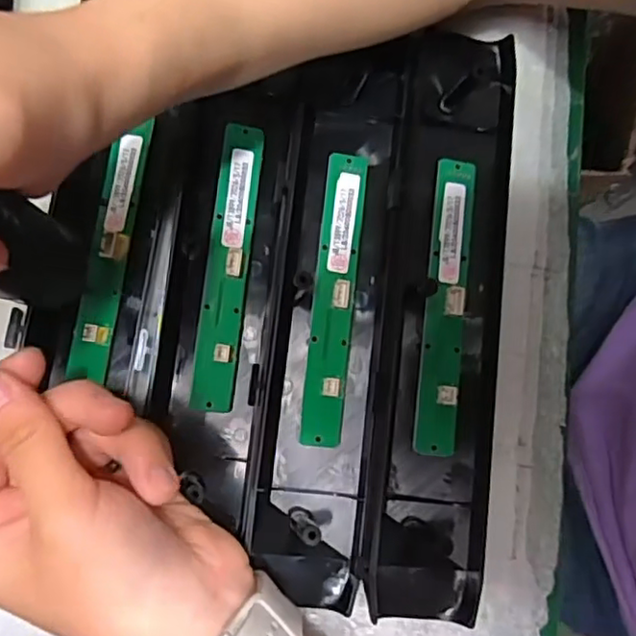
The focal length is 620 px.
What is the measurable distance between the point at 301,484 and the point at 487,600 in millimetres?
97

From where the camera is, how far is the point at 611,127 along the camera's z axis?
2.880 feet

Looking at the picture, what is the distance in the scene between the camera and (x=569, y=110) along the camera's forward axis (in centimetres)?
31.6

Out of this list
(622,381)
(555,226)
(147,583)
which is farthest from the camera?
(622,381)

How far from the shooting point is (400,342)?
0.959 ft

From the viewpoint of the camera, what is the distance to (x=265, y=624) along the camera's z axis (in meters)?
0.20

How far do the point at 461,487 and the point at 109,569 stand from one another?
0.16 meters

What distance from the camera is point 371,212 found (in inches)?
12.05

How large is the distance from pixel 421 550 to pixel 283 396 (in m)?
0.09

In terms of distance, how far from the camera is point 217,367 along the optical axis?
0.28 m

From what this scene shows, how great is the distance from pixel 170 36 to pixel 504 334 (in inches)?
7.64

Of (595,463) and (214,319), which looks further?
(595,463)

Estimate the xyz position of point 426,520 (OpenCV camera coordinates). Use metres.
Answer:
(0.048, 0.090, 0.276)

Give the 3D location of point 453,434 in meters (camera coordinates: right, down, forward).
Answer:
(0.061, 0.052, 0.277)

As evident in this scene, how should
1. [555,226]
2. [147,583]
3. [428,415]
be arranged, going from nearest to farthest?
[147,583] < [428,415] < [555,226]

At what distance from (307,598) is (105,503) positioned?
4.74 inches

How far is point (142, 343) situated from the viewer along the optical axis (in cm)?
29.9

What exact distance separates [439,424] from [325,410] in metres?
0.05

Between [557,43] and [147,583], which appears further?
[557,43]

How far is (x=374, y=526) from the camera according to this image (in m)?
0.27

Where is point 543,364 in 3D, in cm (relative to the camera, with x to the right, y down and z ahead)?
(10.7, 2.2, 29.5)

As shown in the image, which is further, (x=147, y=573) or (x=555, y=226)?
(x=555, y=226)

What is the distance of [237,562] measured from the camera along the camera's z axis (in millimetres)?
219
